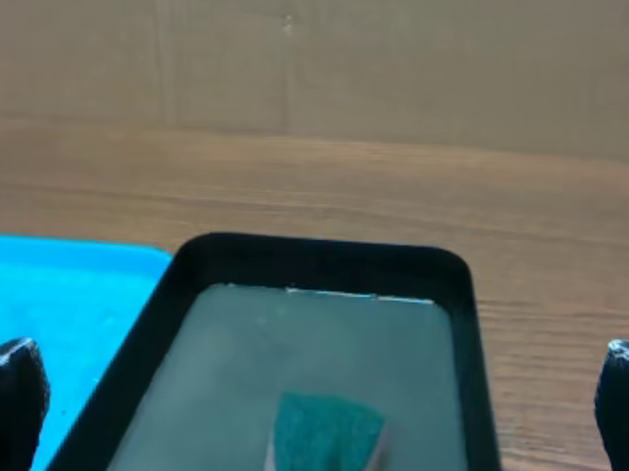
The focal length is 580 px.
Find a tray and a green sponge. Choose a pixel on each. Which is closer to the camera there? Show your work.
Tray: pixel (381, 271), depth: about 38.5 cm
Green sponge: pixel (329, 431), depth: about 28.0 cm
Depths: 28.0 < 38.5
Closer to the camera: green sponge
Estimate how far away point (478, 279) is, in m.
0.41
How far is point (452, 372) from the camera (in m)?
0.33
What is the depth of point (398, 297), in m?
0.39
